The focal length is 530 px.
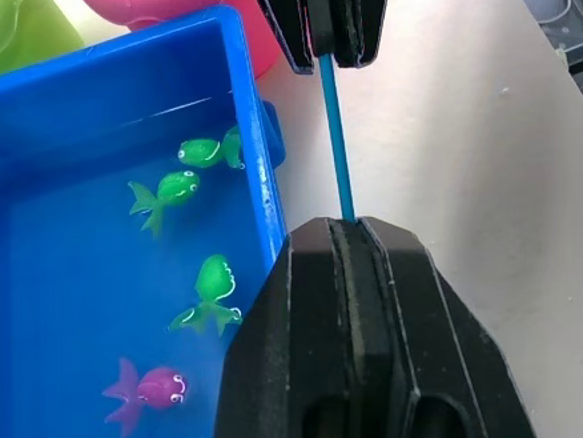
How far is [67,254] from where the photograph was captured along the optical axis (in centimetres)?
28.5

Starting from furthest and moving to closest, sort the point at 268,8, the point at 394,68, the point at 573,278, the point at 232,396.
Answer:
the point at 394,68, the point at 573,278, the point at 268,8, the point at 232,396

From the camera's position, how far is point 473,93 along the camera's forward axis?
0.287 m

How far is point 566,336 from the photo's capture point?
218 mm

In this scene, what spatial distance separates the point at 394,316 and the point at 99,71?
233 millimetres

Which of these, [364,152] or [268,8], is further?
[364,152]

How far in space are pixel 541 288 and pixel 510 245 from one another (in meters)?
0.025

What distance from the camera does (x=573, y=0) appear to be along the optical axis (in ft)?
3.483

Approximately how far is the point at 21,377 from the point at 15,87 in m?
0.139

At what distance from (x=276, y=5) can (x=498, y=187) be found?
192 mm

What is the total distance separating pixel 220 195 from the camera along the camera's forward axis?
0.272 meters

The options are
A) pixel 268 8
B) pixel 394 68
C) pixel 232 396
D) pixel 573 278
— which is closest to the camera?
pixel 232 396

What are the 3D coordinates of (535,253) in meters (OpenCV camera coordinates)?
(0.114, 0.016, 0.238)

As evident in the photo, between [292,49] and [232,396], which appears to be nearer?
[232,396]

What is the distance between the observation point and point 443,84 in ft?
0.967

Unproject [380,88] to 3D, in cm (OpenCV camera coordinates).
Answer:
(5.1, -7.5, 30.2)

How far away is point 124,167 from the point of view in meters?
0.293

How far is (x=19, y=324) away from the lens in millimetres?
276

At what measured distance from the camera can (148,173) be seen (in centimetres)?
28.9

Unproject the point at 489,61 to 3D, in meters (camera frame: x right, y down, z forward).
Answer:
(0.112, -0.089, 0.294)

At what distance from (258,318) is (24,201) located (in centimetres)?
28.1
